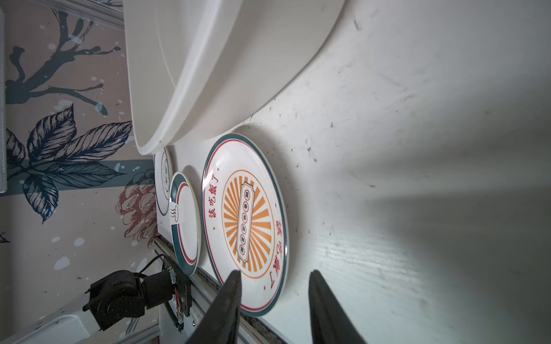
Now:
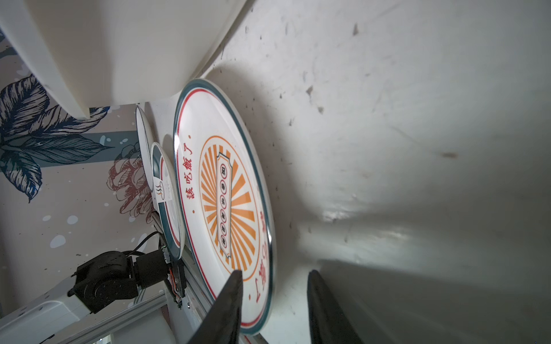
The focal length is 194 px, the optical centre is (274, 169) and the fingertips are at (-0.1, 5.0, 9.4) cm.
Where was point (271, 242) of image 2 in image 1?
[285, 239]
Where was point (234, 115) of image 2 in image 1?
[261, 156]
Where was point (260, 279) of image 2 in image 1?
[274, 271]
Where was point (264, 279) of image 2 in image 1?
[278, 268]
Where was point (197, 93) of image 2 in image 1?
[231, 141]
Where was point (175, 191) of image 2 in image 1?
[197, 212]
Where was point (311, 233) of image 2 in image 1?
[310, 233]
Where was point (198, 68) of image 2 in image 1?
[232, 124]
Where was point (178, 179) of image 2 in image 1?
[203, 202]
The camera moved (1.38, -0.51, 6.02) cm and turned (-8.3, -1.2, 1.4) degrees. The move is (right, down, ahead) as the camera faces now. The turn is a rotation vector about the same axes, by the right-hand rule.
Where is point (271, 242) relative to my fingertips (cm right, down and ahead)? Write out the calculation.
Match in image 1: (285, 239)
Lens distortion: small
Without the rotation = (285, 239) rotated by (8.3, 1.2, -1.4) degrees = (290, 208)
Disparity in y = 208 - 242 = -34 px
Pixels from centre = 208 - 169 = 39 px
Depth = (focal length * move down - pixels from centre * move ahead) / disparity = (194 * (-0.51) - 39 * 6.02) / (-34) = (-98.94 - 234.78) / (-34) = -333.72 / (-34) = 9.8 cm
Right of the camera: about -0.1 cm
Down from the camera: about 3.5 cm
Offset = (right, down, depth) - fingertips = (-0.1, 3.5, 9.8) - (-0.1, 5.0, 9.4) = (0.0, -1.5, 0.4) cm
Would closing now pinch that exact spot? maybe
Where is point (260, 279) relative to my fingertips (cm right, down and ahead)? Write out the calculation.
Match in image 1: (274, 271)
Lens distortion: small
Without the rotation = (274, 271) rotated by (8.3, 1.2, -1.4) degrees = (280, 237)
Disparity in y = 237 - 279 = -42 px
Pixels from centre = 237 - 169 = 68 px
Depth = (focal length * move down - pixels from centre * move ahead) / disparity = (194 * (-0.51) - 68 * 6.02) / (-42) = (-98.94 - 409.36) / (-42) = -508.3 / (-42) = 12.1 cm
Right of the camera: about -0.9 cm
Down from the camera: about 6.5 cm
Offset = (right, down, depth) - fingertips = (-0.9, 6.5, 12.1) - (-0.1, 5.0, 9.4) = (-0.8, 1.5, 2.7) cm
Would closing now pinch that exact spot? no
